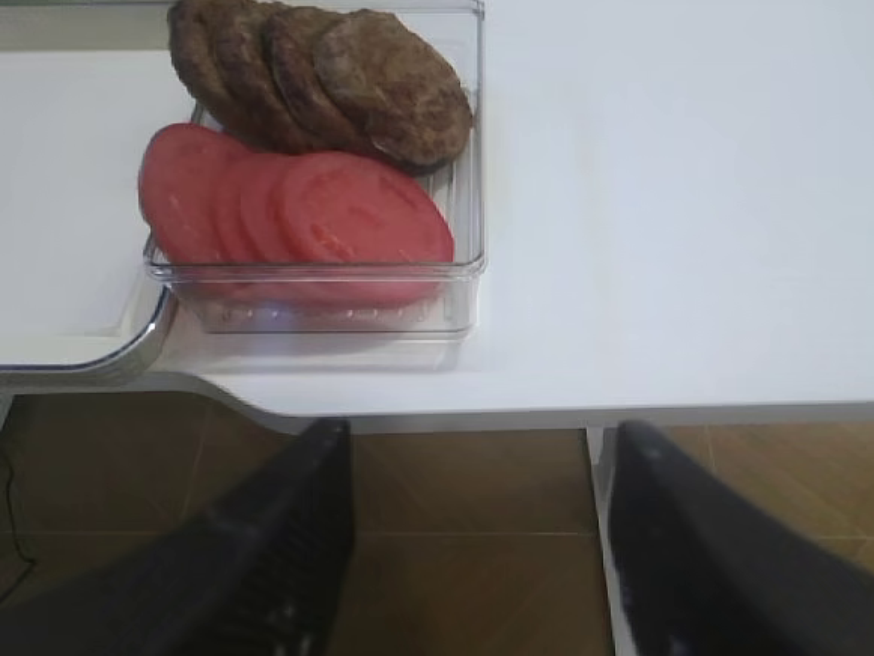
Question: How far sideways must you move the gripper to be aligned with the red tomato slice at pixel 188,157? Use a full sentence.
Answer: Seen from the wrist camera, the red tomato slice at pixel 188,157 is offset from the fingertips by 124 millimeters to the left.

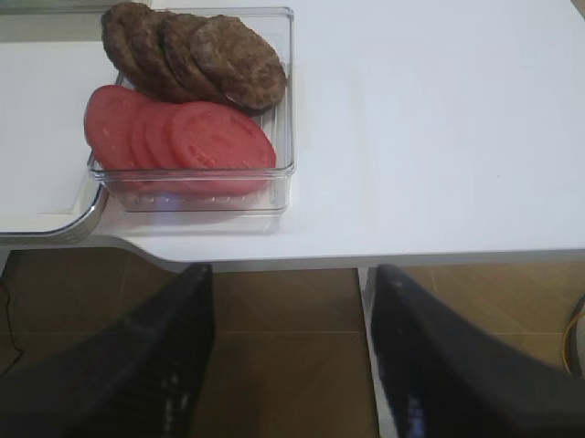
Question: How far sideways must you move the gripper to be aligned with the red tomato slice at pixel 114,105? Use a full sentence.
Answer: Seen from the wrist camera, the red tomato slice at pixel 114,105 is offset from the fingertips by 124 millimeters to the left.

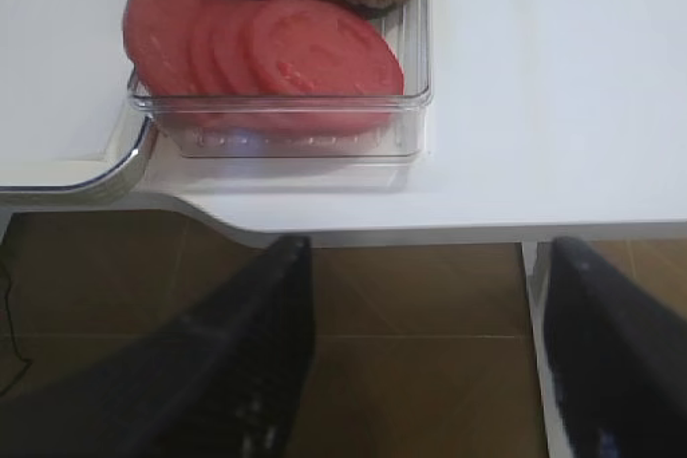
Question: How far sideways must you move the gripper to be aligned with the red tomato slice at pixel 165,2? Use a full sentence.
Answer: Seen from the wrist camera, the red tomato slice at pixel 165,2 is offset from the fingertips by 124 millimeters to the left.

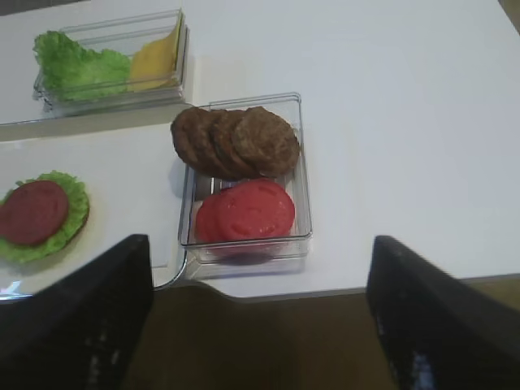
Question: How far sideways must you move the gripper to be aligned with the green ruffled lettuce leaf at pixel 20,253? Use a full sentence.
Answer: Seen from the wrist camera, the green ruffled lettuce leaf at pixel 20,253 is offset from the fingertips by 263 millimeters to the left.

